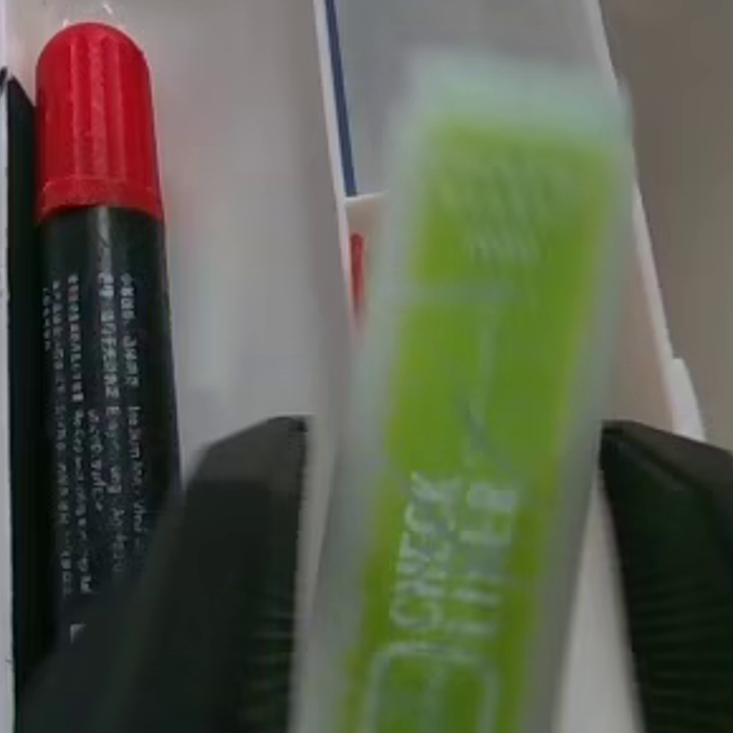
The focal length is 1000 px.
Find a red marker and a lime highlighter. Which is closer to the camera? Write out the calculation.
Red marker: pixel (92, 345), depth ≈ 12.9 cm
Lime highlighter: pixel (471, 496), depth ≈ 9.3 cm
Depths: 9.3 < 12.9
Closer to the camera: lime highlighter
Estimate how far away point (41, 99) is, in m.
0.15
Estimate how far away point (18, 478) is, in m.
0.13
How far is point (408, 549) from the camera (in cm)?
9.3
